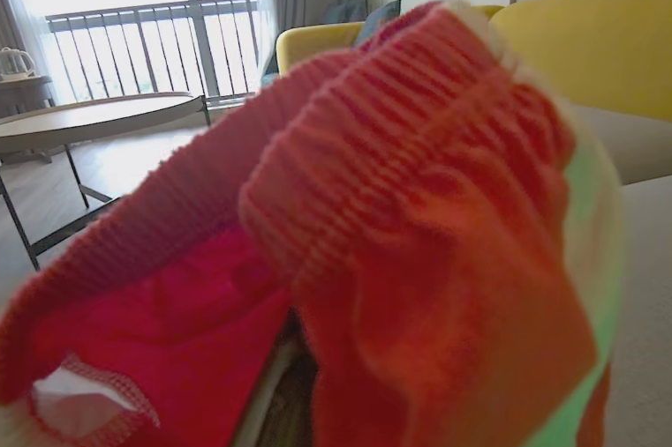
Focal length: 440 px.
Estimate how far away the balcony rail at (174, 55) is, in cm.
340.7
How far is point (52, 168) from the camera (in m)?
2.69
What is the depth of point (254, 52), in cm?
374.9
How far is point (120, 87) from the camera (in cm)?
351.4
